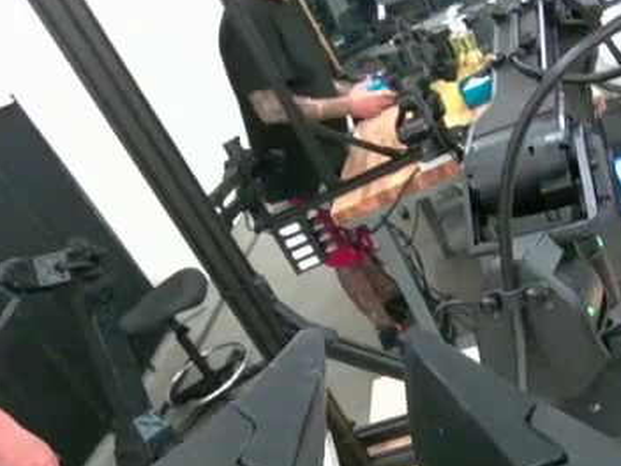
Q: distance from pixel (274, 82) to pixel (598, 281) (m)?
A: 1.5m.
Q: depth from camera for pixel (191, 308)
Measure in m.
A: 2.5m.
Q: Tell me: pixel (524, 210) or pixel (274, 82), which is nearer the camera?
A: Pixel (524, 210).
